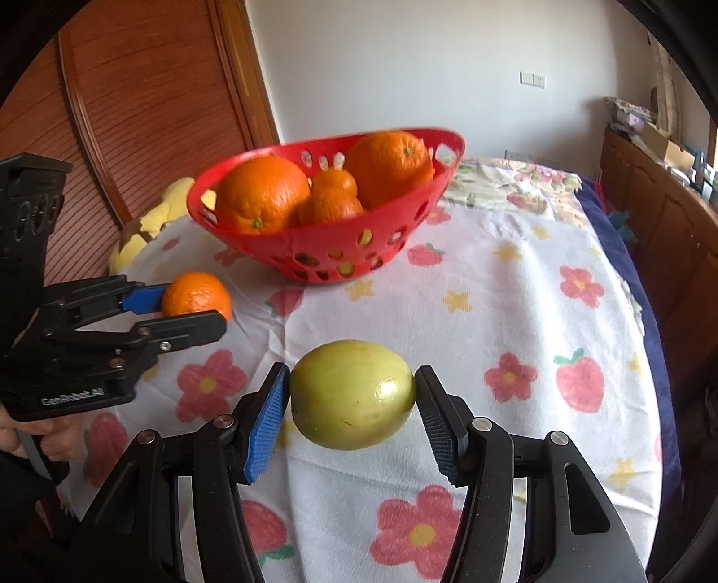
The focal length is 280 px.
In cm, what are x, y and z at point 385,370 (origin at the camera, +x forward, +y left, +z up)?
(9.6, -1.2, -2.6)

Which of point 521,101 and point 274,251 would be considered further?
point 521,101

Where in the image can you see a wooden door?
(148,103)

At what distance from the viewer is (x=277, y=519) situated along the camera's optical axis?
0.369 feet

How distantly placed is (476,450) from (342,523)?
0.098 meters

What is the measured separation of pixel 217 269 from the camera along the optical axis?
0.287m

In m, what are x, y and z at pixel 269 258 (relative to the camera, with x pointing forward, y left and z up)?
(0.177, 0.055, 0.026)

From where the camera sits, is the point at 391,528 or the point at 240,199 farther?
the point at 240,199

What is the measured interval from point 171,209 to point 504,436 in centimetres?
77.4

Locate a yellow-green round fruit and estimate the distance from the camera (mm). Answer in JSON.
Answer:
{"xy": [352, 394], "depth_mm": 89}

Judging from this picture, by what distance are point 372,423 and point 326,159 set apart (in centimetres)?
30.7

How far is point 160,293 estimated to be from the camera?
5.88 inches

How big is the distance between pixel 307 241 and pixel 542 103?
1991mm

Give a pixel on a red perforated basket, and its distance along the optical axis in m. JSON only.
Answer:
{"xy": [332, 251], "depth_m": 0.168}

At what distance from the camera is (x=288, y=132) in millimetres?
1959

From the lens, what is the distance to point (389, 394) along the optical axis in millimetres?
92

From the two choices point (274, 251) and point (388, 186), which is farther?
point (388, 186)

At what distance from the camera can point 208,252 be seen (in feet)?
1.041

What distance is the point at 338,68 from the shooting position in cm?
144.0

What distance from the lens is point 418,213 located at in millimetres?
169
